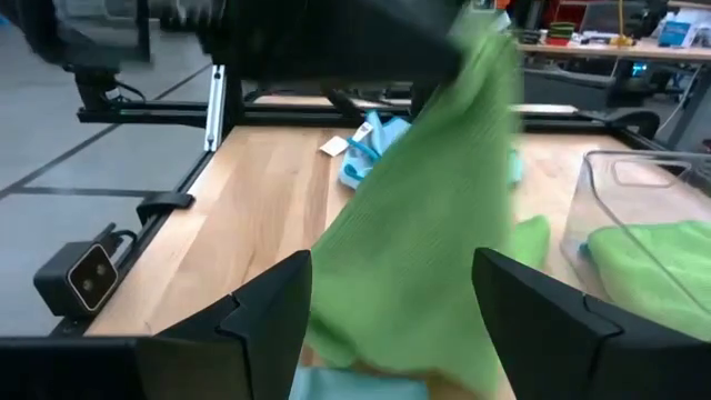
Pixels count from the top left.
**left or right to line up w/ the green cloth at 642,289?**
right

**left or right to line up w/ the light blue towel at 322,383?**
left

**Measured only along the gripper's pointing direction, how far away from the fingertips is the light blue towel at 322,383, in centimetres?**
approx. 9.3 cm

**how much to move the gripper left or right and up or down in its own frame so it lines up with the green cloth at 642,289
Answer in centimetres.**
right: 22.0 cm, down: 11.2 cm

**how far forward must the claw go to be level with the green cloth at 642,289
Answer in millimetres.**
approx. 149 mm

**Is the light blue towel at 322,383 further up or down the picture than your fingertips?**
down

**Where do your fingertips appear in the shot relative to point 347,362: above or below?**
above

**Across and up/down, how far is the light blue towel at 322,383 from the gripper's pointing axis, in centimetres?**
left: 3.5 cm, down: 15.1 cm

